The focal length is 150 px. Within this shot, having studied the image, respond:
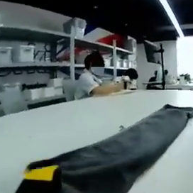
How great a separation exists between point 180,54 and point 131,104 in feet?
19.038

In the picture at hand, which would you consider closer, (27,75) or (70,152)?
(70,152)

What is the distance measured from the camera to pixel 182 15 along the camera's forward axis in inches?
148.41

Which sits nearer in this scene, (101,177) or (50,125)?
(101,177)

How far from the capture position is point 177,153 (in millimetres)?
292

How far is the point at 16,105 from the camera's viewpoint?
4.872ft

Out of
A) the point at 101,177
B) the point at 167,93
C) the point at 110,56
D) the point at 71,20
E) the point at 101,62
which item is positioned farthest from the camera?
the point at 110,56

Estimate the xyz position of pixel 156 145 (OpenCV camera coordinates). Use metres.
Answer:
(0.136, 0.117, 0.316)

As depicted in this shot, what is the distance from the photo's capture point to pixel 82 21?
299.4cm

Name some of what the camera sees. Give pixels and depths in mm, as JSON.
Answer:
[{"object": "dark grey towel", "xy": [123, 147], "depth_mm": 334}]

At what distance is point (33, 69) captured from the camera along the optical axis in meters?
2.787

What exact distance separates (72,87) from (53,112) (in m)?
0.987

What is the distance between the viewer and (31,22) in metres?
2.630

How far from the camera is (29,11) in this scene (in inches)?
99.94

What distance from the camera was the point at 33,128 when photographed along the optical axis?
623mm

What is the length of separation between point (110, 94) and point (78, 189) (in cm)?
153.8

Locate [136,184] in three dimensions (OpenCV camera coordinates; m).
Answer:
(0.060, 0.151, 0.219)

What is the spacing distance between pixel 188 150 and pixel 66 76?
10.987 ft
